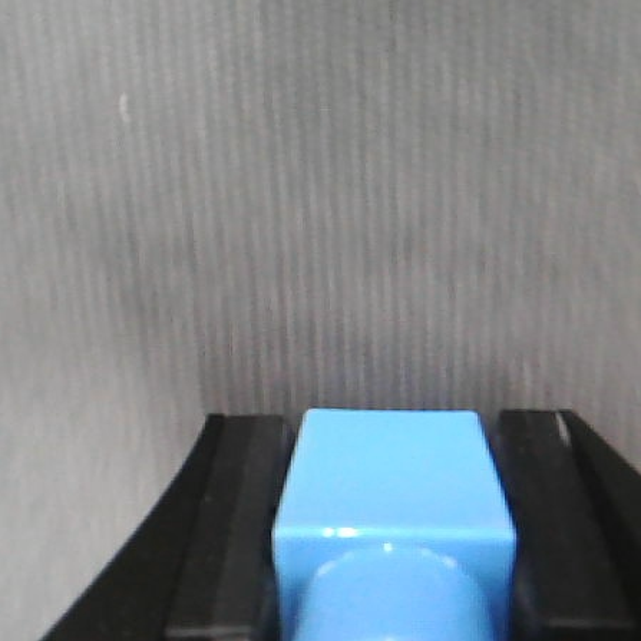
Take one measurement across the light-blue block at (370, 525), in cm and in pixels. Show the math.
Real size ~ 2.9 cm
Endpoints: (274, 525), (512, 525)
Size in pixels = 512 - 274 = 238 px
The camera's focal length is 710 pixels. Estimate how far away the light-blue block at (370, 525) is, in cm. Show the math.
Distance from the camera = focal length * real size / size in pixels = 710 * 2.9 / 238 = 8.7 cm
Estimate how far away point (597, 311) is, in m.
0.12
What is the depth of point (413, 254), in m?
0.12
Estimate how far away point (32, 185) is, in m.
0.12
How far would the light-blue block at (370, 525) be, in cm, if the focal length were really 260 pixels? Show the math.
Distance from the camera = focal length * real size / size in pixels = 260 * 2.9 / 238 = 3.2 cm
